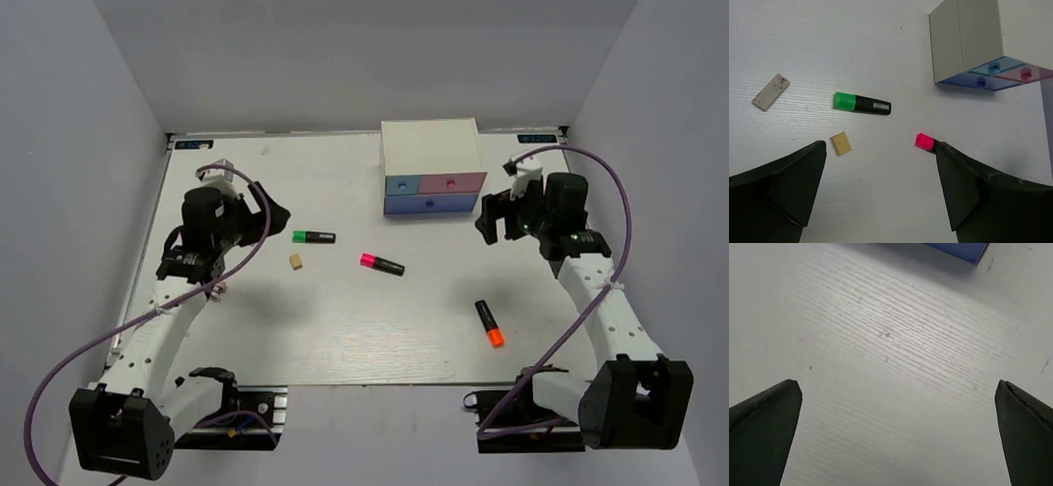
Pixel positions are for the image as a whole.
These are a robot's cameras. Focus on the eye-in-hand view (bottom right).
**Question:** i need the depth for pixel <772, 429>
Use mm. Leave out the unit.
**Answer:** 125

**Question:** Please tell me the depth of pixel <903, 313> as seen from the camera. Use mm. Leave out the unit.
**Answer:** 327

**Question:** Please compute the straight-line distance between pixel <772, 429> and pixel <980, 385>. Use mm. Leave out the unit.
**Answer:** 226

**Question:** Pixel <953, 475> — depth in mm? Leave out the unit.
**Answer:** 312

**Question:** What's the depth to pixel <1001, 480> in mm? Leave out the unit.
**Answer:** 309

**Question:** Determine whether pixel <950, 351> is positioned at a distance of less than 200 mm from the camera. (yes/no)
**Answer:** No

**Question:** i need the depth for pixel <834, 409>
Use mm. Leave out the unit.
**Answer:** 323

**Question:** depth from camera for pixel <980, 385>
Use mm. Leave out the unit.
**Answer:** 317

